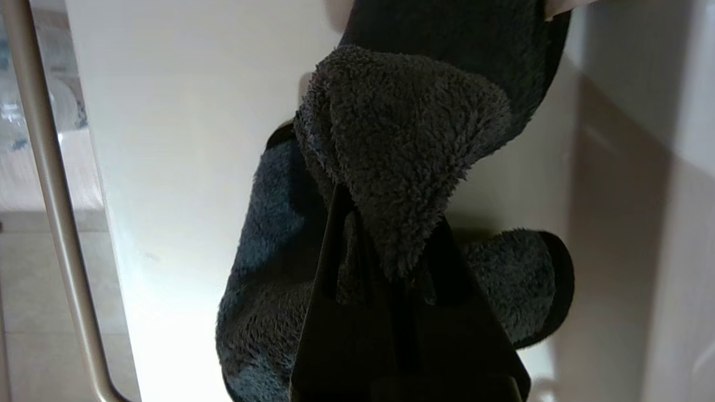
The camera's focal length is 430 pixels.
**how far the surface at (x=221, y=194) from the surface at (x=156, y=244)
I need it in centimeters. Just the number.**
4.4

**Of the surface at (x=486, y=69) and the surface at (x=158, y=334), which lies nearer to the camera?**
surface at (x=486, y=69)

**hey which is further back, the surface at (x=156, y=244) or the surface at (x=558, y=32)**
surface at (x=156, y=244)

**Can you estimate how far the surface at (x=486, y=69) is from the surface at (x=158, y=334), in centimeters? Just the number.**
20.6

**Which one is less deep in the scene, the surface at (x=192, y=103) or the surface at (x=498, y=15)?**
surface at (x=498, y=15)

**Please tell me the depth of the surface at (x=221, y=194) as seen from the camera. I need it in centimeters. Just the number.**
20.0

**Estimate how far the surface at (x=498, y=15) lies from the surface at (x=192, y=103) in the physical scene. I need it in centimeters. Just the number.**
13.2

